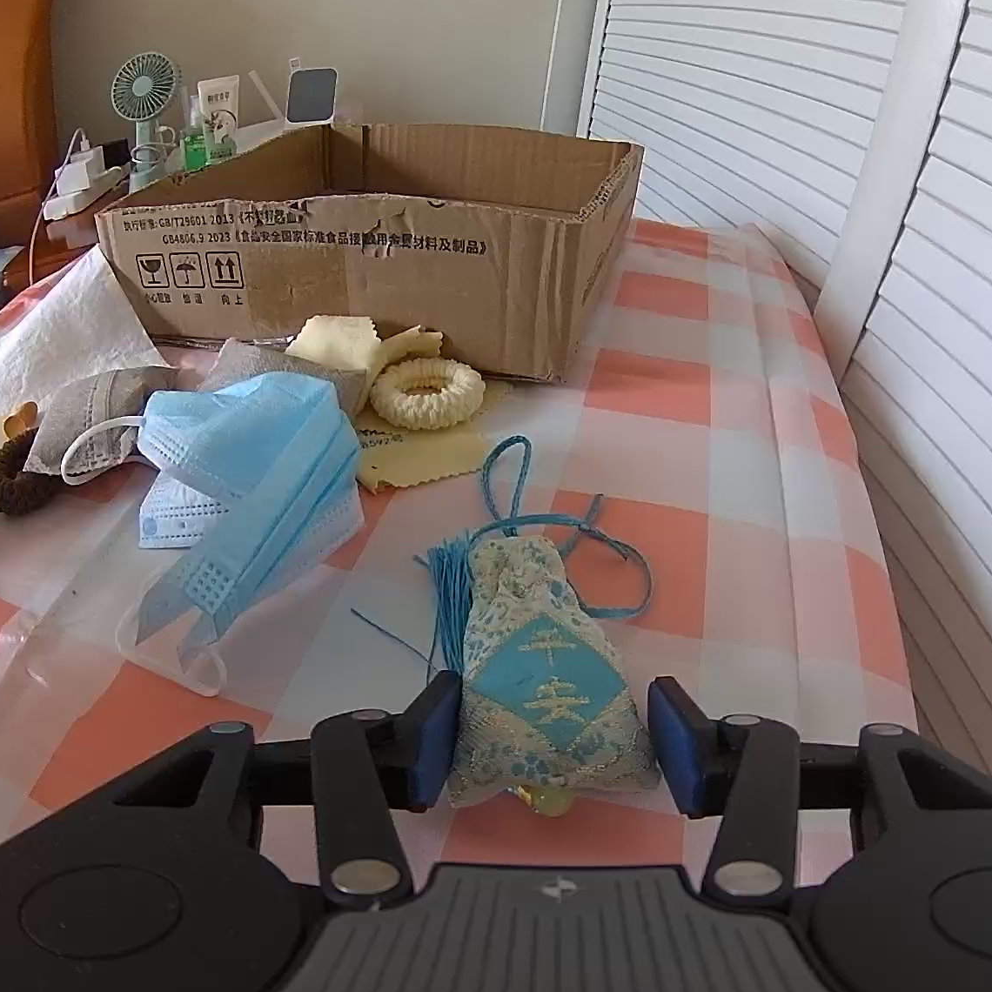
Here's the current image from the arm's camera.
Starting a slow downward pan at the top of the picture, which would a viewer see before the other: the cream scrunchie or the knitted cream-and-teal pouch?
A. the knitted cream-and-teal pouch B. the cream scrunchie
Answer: B. the cream scrunchie
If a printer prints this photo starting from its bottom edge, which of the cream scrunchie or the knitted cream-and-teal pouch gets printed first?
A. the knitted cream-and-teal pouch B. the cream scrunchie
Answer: A. the knitted cream-and-teal pouch
